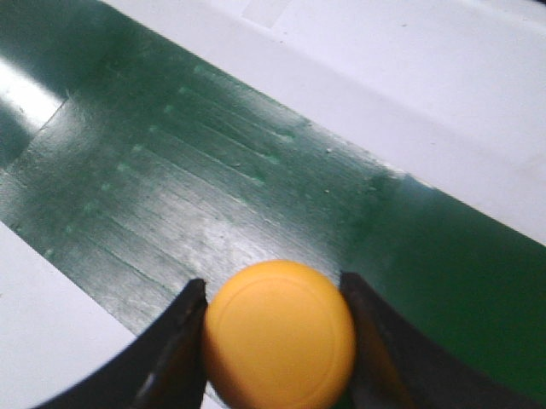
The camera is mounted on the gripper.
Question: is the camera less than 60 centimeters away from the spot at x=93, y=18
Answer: Yes.

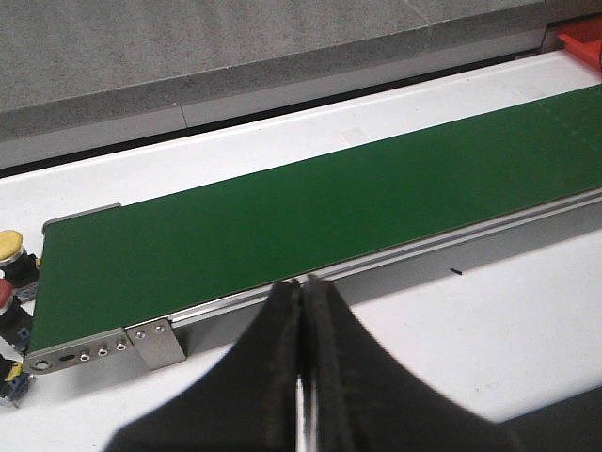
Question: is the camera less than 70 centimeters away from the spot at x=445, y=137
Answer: Yes.

